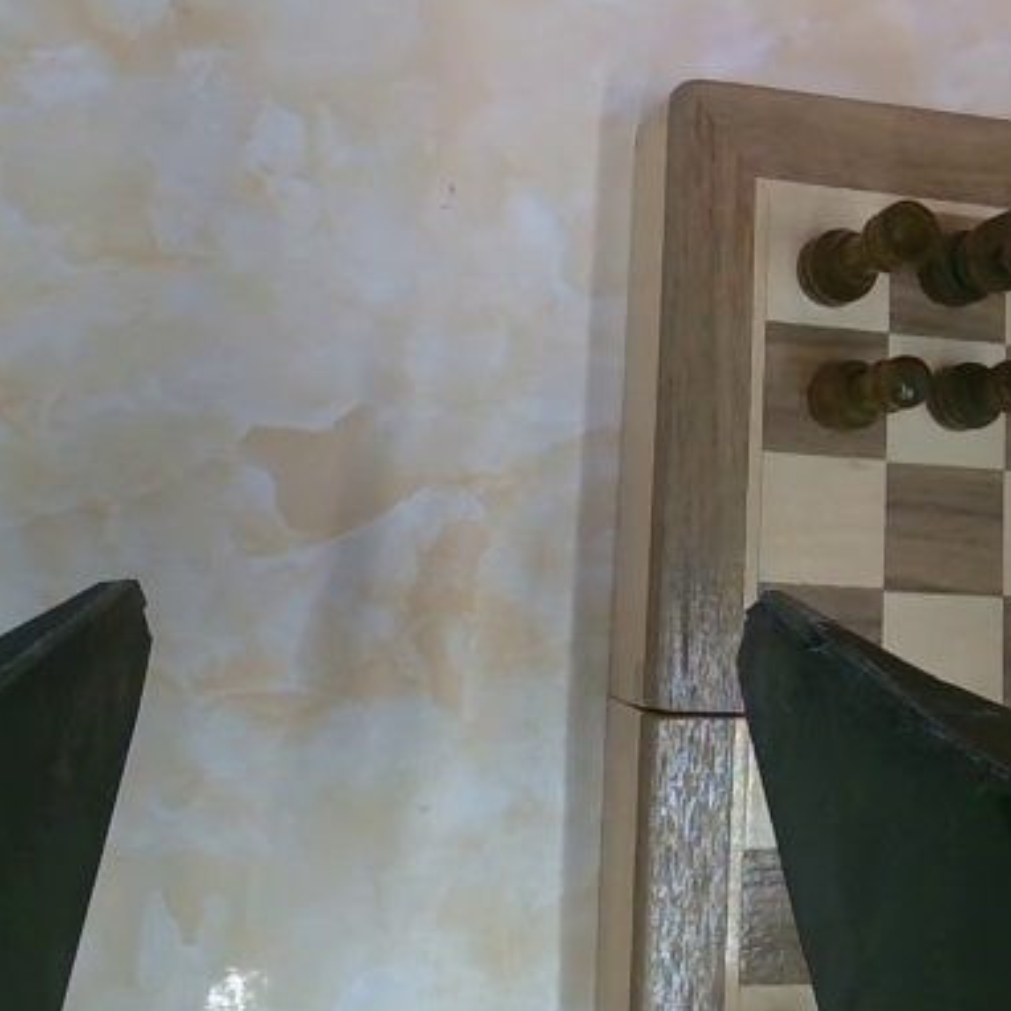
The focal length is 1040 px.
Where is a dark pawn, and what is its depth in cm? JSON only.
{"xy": [853, 393], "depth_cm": 22.2}
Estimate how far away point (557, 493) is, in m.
0.250
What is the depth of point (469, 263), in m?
0.250
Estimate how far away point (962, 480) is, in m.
0.239
